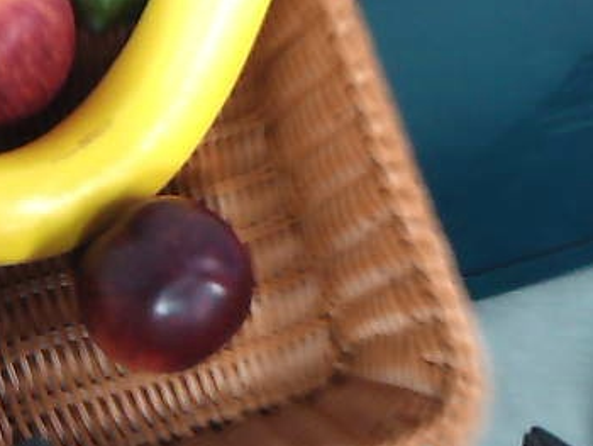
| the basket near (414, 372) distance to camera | 10.9 inches. |
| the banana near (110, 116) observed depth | 11.0 inches. |
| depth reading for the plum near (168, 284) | 9.6 inches. |
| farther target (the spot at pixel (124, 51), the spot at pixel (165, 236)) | The spot at pixel (124, 51). |
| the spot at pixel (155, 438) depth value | 11.3 inches. |
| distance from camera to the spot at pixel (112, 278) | 9.8 inches. |
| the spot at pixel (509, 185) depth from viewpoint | 14.2 inches. |
